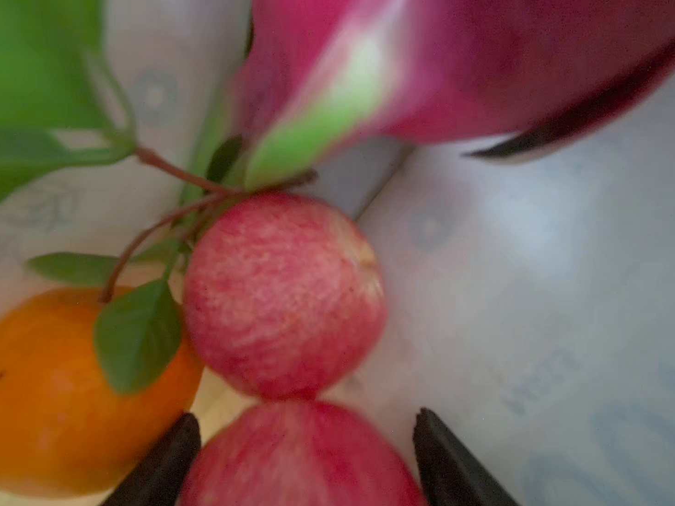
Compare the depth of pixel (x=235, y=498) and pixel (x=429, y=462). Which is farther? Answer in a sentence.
Pixel (x=429, y=462) lies farther out.

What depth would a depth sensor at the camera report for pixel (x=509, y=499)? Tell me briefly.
About 0.066 m from the camera.

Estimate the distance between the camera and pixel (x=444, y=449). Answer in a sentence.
I'd say 0.079 m.

